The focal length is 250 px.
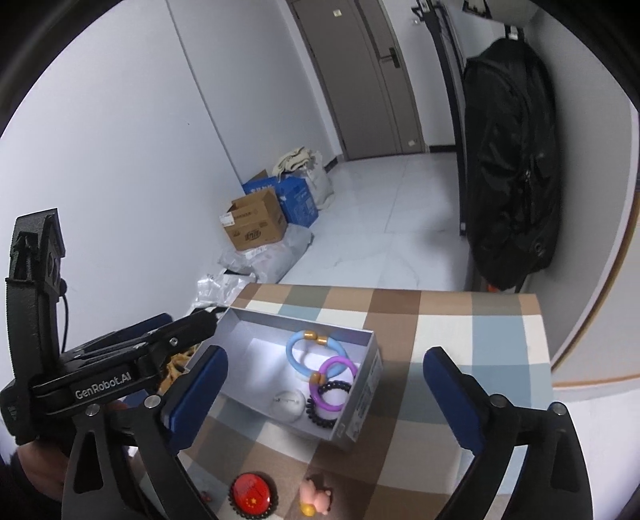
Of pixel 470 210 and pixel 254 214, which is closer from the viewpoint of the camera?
pixel 470 210

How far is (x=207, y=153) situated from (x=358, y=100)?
5.265 ft

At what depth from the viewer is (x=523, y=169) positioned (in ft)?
0.780

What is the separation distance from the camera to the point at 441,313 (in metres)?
0.259

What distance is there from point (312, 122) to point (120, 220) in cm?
183.9

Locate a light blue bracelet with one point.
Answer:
[296,352]

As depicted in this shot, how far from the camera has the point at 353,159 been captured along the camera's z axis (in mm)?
2346

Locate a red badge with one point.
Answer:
[252,490]

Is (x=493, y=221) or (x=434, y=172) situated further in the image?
(x=434, y=172)

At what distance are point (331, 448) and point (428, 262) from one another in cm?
88.1

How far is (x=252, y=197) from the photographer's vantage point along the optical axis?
3.746 feet

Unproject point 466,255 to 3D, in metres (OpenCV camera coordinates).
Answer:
(0.570, -0.094, 0.894)

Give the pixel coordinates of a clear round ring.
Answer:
(288,404)

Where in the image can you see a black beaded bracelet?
(320, 416)

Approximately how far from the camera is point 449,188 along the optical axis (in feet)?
4.441

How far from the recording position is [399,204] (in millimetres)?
1361

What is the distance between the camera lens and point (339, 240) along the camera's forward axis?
124.7 cm

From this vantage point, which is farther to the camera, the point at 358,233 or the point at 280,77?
the point at 280,77

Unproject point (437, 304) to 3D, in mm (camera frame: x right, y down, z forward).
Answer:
(130, 31, 270)

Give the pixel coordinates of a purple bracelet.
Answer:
(334, 368)

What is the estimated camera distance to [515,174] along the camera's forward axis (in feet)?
0.831

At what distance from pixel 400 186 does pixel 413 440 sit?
64.76 inches

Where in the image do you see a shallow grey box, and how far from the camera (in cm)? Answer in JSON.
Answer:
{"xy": [360, 384], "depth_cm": 17.7}
